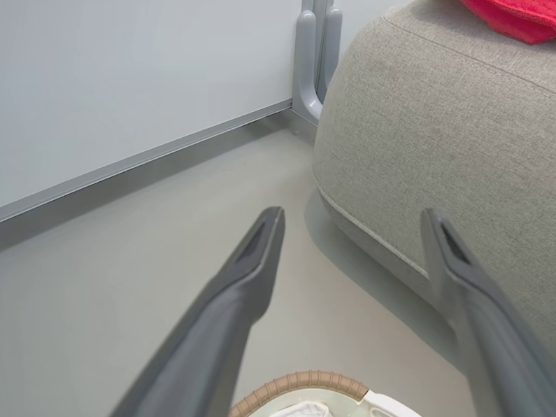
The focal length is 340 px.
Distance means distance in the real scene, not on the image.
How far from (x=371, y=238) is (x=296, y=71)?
0.382m

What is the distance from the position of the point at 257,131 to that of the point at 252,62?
16.8cm

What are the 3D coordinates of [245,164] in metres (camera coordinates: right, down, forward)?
(-0.057, -0.083, 0.642)

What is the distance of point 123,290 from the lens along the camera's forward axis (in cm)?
46.1

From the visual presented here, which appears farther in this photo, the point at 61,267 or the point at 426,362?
the point at 61,267

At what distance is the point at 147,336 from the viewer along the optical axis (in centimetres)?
42.2

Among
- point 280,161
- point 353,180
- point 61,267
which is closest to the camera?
point 353,180

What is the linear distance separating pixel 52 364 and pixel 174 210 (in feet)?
0.790

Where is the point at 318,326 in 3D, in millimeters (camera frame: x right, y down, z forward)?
(52, 148, 432)

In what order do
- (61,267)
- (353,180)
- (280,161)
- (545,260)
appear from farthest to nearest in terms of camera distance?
(280,161), (61,267), (353,180), (545,260)

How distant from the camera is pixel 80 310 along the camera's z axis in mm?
442

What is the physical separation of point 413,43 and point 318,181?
0.656 ft

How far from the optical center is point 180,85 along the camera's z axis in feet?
1.676

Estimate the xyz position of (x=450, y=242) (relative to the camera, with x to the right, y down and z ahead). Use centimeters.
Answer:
(4.7, 0.9, 8.6)

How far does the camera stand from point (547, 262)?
23.9 cm

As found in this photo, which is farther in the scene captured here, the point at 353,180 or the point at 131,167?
the point at 131,167

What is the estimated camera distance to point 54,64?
39.9cm

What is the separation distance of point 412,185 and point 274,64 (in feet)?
1.291

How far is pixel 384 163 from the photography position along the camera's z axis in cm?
32.9

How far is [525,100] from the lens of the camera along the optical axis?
0.747 ft

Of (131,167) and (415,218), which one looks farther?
(131,167)

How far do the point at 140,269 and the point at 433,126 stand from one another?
0.402 meters

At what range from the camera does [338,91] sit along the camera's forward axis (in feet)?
1.170
